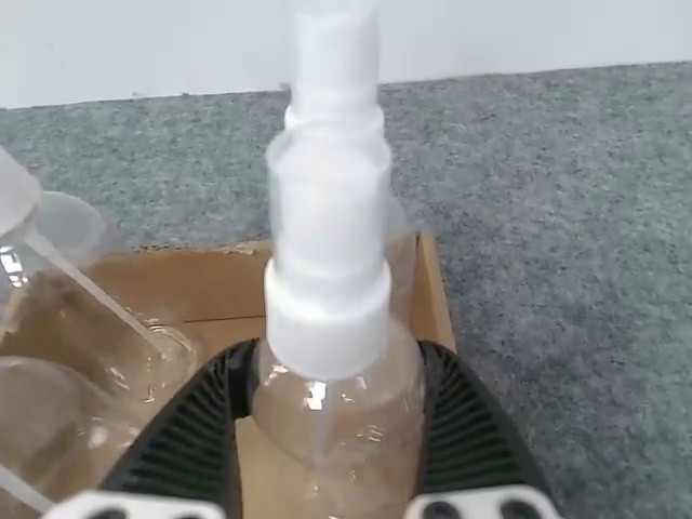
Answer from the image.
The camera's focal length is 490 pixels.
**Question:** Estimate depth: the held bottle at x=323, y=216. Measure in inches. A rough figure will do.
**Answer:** 3 inches

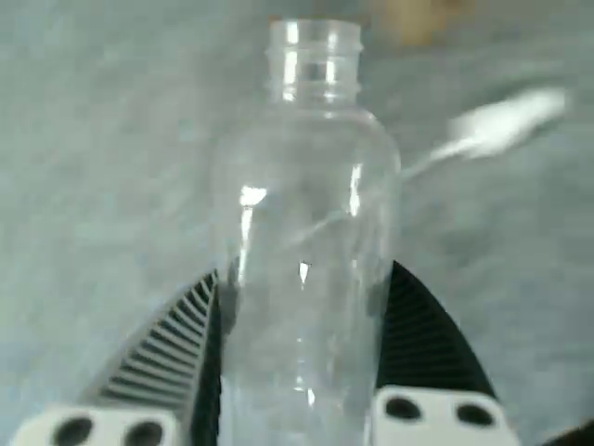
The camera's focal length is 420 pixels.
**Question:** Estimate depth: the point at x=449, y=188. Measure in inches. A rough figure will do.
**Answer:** 9 inches

